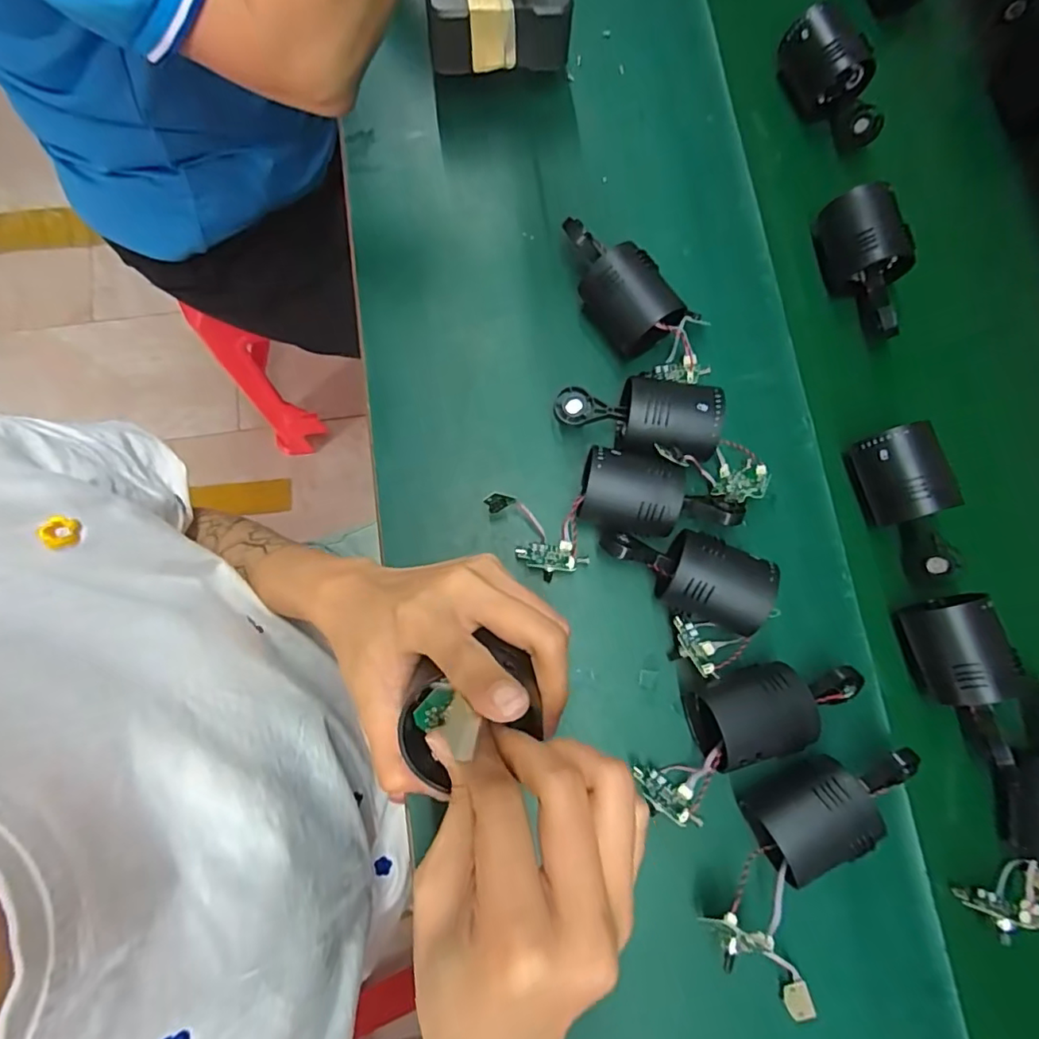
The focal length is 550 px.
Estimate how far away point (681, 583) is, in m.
0.360
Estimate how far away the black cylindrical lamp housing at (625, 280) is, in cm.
42.7
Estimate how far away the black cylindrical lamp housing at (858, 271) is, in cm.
44.8
